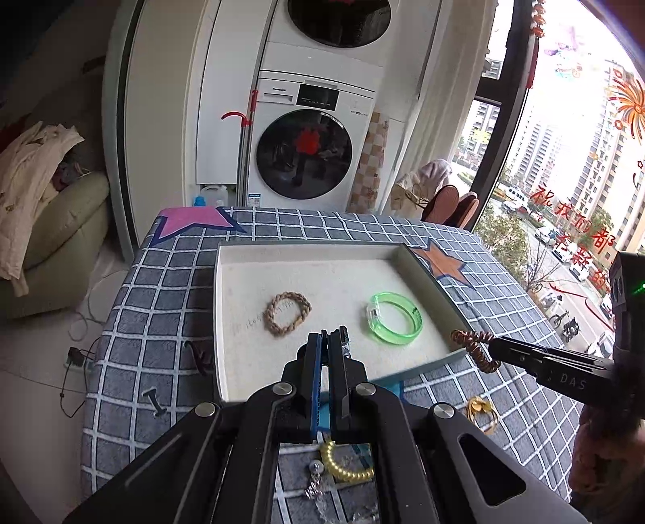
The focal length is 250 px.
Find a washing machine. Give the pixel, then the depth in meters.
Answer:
(306, 153), 1.134 meters

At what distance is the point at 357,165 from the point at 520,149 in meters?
0.986

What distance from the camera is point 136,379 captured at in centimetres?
17.4

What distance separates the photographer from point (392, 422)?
0.205ft

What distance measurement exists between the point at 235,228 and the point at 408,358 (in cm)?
32.6

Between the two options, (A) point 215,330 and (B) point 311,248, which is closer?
(A) point 215,330

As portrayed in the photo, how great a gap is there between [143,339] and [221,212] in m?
0.280

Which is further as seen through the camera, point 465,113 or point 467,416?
point 465,113

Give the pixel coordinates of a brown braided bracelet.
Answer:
(268,319)

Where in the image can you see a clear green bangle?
(397, 339)

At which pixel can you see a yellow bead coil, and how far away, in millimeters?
[342,472], 150 millimeters

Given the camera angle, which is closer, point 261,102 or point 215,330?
point 215,330

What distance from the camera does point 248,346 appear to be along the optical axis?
0.767ft

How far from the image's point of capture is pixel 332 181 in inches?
50.20

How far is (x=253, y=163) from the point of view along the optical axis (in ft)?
3.606

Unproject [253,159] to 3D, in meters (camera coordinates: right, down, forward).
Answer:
(-0.352, -0.570, 1.088)

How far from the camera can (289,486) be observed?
0.463ft

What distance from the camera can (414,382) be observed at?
0.788 feet

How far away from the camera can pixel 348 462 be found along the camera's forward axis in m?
0.166

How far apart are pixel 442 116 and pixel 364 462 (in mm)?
1331

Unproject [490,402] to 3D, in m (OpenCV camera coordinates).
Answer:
(0.202, 0.155, 0.226)

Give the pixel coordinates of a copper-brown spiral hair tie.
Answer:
[472,347]

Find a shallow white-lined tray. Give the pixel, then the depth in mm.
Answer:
(331, 270), 351 mm
